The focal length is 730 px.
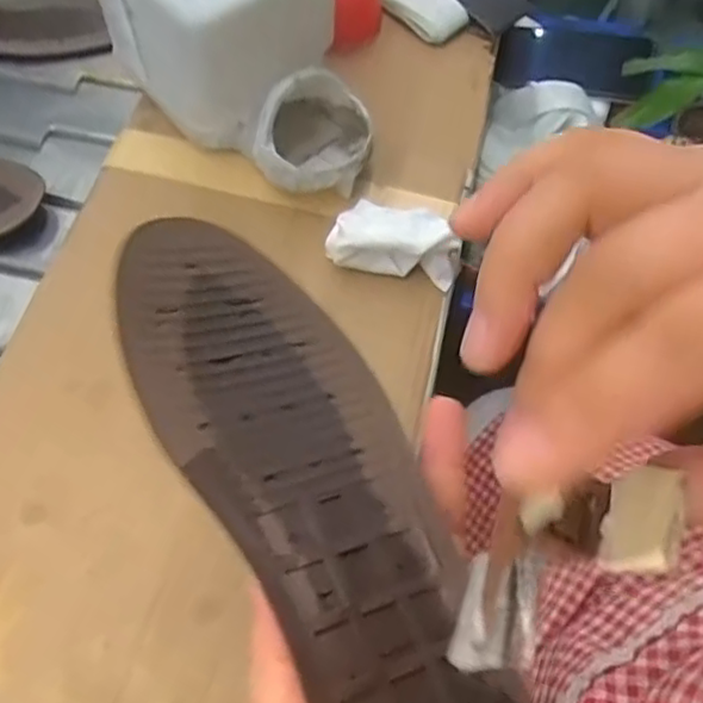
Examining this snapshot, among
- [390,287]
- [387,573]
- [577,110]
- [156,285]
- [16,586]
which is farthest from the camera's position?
[577,110]

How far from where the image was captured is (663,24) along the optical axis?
1.094 metres

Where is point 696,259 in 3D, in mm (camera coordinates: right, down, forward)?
(71, -19, 152)

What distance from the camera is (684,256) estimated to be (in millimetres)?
153

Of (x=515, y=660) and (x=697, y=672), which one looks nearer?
(x=515, y=660)

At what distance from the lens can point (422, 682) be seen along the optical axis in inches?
8.19

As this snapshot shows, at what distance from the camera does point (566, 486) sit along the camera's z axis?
15.2 centimetres

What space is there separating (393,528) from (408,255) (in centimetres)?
21.9

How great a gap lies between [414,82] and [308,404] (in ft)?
1.082

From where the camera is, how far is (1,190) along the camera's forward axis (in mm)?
518

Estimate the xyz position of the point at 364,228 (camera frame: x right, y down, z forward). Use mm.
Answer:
(7, -70, 418)

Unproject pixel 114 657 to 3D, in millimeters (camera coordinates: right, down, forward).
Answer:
(-109, 140, 336)

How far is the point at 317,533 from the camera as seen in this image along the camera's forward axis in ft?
0.745

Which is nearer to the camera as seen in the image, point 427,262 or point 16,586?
point 16,586

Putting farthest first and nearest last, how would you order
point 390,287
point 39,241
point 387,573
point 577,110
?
point 577,110, point 39,241, point 390,287, point 387,573

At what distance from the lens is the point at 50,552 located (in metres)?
0.359

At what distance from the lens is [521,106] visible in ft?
2.040

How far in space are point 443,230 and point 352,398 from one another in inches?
7.65

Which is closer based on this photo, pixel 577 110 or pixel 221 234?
pixel 221 234

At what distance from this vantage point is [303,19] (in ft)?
1.406

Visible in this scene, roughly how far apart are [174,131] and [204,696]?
1.136 feet

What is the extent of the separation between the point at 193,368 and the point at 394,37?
0.381 meters
